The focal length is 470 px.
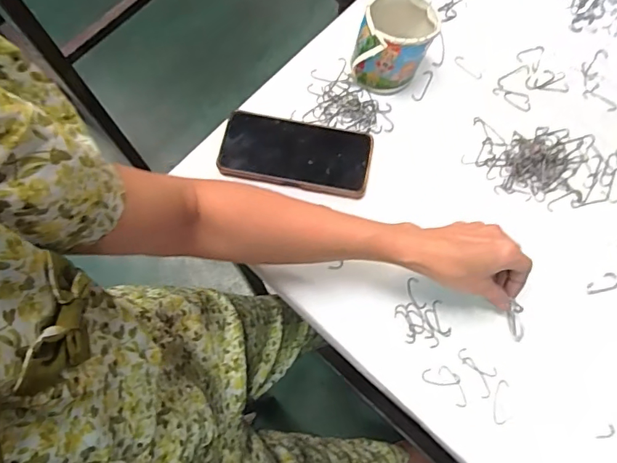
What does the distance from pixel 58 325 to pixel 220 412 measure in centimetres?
29.9

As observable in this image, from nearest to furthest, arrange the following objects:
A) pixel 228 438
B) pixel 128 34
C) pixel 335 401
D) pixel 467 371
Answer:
pixel 467 371
pixel 228 438
pixel 335 401
pixel 128 34

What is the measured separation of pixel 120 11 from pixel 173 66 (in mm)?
408

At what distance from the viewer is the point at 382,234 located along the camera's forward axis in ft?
1.361

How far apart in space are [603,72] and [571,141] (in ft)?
0.371

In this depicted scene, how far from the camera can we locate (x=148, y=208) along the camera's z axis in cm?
36.2

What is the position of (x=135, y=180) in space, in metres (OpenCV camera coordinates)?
(-0.129, -0.038, 0.349)

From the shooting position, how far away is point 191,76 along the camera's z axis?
1.626 meters

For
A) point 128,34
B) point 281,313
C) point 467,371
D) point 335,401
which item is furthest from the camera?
point 128,34

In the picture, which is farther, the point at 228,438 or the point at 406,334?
the point at 228,438

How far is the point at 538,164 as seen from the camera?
1.752ft

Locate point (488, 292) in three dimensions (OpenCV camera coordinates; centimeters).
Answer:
(17.2, 5.9, 44.7)

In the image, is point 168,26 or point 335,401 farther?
point 168,26

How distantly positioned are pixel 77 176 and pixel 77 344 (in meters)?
0.105

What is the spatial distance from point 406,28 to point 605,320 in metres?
0.382

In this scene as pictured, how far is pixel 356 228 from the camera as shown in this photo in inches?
16.31

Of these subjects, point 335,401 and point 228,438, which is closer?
point 228,438

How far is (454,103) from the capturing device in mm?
563

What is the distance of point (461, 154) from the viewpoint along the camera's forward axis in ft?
1.761

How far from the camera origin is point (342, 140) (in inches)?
21.12

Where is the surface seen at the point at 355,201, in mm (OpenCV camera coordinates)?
(52, -34, 520)

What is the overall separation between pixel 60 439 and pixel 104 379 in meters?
0.044

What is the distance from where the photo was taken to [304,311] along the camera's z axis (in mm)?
491
